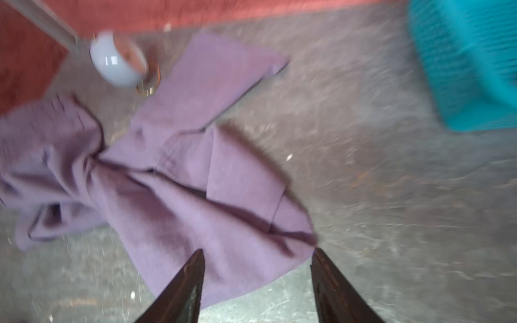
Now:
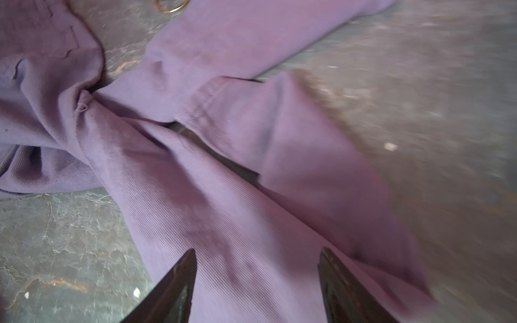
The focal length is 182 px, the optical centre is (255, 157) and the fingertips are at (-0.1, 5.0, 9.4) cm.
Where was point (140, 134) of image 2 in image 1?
[128, 180]
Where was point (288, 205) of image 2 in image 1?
[225, 207]
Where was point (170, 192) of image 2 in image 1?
[149, 213]
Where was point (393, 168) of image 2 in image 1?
[292, 171]
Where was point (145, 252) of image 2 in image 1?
[134, 254]
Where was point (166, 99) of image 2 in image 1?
[145, 154]
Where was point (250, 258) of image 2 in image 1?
[201, 245]
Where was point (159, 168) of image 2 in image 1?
[142, 199]
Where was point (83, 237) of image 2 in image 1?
[92, 264]
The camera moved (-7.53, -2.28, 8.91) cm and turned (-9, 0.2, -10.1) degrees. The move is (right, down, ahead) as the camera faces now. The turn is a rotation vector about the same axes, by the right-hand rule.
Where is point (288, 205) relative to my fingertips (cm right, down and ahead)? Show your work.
Same point in image 1: (225, 207)
Lens distortion: small
Without the rotation = (225, 207) rotated by (9, -0.2, 10.1) degrees = (220, 172)
Parallax in x = 220 - 288 = -68 px
Pixels from centre = 220 - 255 = -35 px
Depth = (focal length * move right - pixels from centre * move ahead) / parallax = (182 * (-7.53) - (-35) * 8.91) / (-68) = (-1370.46 - (-311.85)) / (-68) = -1058.61 / (-68) = 15.6 cm
Right of the camera ~ 2.8 cm
Down from the camera ~ 3.9 cm
Offset = (right, down, depth) - fingertips = (2.8, 3.9, 15.6) - (-0.1, 5.0, 9.4) = (2.9, -1.1, 6.2) cm
Between the fingers? no
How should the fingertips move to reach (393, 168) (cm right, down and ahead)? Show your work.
Same point in image 1: (292, 171)
Lens distortion: small
Without the rotation = (292, 171) rotated by (9, -0.2, 10.1) degrees = (291, 149)
Parallax in x = 291 - 393 = -102 px
Pixels from centre = 291 - 255 = 36 px
Depth = (focal length * move right - pixels from centre * move ahead) / parallax = (182 * (-7.53) - 36 * 8.91) / (-102) = (-1370.46 - 320.76) / (-102) = -1691.22 / (-102) = 16.6 cm
Right of the camera = (x - centre x) * depth / focal length = (393 - 255) * 16.6 / 182 = 12.6 cm
Down from the camera = (y - centre y) * depth / focal length = (168 - 157) * 16.6 / 182 = 1.0 cm
Offset = (right, down, depth) - fingertips = (12.6, 1.0, 16.6) - (-0.1, 5.0, 9.4) = (12.7, -4.0, 7.2) cm
Between the fingers? no
